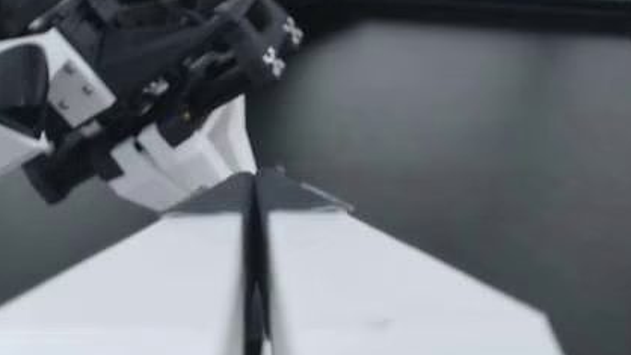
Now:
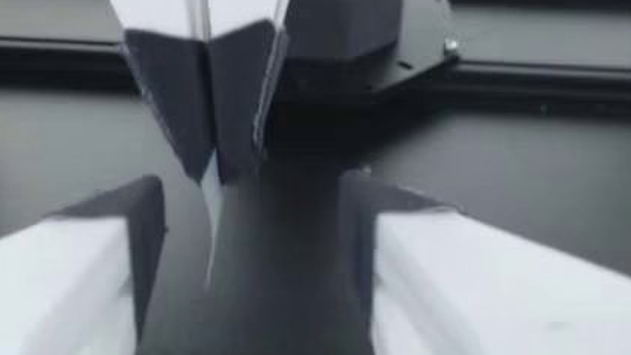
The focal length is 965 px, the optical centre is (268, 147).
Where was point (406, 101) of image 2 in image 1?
[326, 9]
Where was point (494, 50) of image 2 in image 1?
out of view
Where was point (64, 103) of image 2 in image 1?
hidden
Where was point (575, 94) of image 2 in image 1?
[466, 4]
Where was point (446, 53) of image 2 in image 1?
out of view
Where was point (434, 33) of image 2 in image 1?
out of view
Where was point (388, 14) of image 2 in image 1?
out of view
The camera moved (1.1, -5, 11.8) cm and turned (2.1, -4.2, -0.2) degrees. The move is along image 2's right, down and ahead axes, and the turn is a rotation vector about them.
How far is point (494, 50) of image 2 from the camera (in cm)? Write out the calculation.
In image 1: out of view, so can't triangulate
Depth ≈ 67.6 cm
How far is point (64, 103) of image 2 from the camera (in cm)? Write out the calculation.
In image 1: hidden, so can't triangulate
Depth ≈ 60.6 cm
